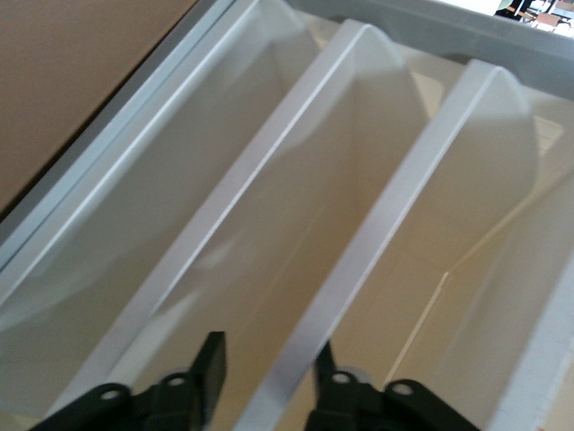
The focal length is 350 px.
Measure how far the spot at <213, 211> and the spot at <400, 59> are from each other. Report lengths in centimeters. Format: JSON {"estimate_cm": 12.6}
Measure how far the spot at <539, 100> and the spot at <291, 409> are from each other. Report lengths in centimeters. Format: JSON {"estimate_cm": 20.7}
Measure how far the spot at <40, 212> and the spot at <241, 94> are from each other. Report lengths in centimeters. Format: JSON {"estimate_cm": 12.3}
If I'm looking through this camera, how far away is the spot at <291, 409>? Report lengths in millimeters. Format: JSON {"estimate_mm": 198}
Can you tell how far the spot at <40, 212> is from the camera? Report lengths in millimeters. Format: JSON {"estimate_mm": 161}
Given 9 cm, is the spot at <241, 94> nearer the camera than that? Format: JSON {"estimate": false}
